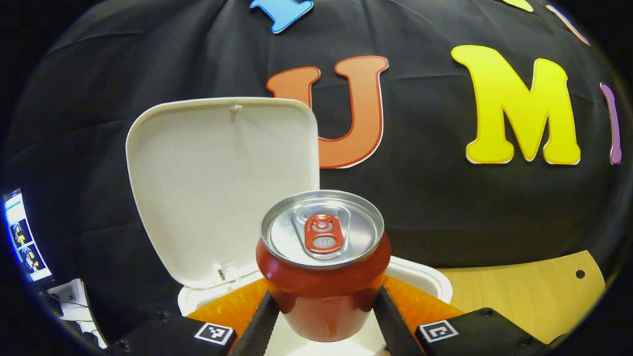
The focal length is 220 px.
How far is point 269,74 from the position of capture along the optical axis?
0.527 metres

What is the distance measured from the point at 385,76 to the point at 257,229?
0.414 metres

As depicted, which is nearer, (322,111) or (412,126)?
(412,126)

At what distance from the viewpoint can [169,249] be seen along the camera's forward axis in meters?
0.141

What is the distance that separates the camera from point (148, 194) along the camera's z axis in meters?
0.127

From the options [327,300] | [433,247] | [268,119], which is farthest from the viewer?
[433,247]

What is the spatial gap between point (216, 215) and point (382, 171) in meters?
0.347

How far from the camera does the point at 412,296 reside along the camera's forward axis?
9.7 centimetres

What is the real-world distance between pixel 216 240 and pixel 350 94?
410 millimetres

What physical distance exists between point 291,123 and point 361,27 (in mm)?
423

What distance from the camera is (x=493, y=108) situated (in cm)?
28.8

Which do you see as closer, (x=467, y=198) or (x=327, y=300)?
(x=327, y=300)

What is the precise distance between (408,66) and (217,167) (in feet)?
1.393

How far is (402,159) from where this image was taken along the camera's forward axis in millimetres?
407

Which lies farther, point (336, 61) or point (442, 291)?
point (336, 61)

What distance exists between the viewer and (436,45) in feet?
1.051

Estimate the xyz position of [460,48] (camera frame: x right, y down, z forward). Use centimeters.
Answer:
(29.1, -31.6, 29.2)

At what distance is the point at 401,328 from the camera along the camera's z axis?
6.9cm

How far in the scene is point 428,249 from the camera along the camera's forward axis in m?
0.431

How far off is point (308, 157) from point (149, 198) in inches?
6.68

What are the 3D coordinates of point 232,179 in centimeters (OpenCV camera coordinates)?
(-7.5, 0.1, 18.1)

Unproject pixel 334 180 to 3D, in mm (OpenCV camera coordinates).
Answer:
(41, 7, 478)

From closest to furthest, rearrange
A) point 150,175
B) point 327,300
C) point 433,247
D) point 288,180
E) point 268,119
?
point 327,300, point 150,175, point 268,119, point 288,180, point 433,247
